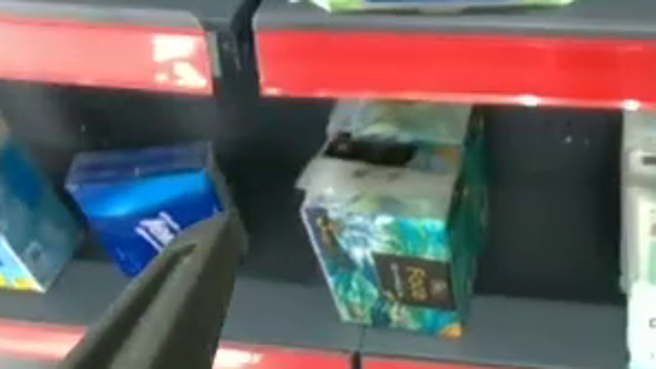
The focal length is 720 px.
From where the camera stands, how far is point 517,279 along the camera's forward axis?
2.377 ft

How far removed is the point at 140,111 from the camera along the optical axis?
915 millimetres

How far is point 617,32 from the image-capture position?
391mm

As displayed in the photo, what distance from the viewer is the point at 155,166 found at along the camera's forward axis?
0.72m

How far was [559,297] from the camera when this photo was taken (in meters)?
0.70

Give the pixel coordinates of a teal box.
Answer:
(400,219)

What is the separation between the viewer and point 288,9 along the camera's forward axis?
0.45m

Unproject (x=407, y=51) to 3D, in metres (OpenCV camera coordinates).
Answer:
(0.047, -0.075, 0.425)

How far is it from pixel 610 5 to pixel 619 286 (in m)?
0.38

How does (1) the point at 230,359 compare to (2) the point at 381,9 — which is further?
(1) the point at 230,359

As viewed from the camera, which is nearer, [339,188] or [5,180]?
[339,188]

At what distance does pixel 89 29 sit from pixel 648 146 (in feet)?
1.64

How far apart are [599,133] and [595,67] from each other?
0.41m

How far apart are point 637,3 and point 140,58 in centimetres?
29.0

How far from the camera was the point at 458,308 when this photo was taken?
65.2 cm

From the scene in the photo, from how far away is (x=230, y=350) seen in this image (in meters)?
0.72

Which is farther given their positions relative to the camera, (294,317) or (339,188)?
(294,317)

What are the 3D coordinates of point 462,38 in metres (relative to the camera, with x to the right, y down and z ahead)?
(0.076, -0.081, 0.414)
